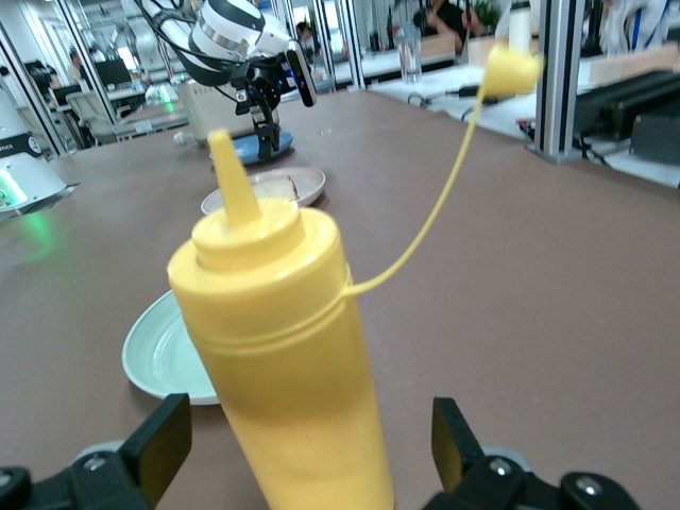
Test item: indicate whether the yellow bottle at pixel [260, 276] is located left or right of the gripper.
Left.

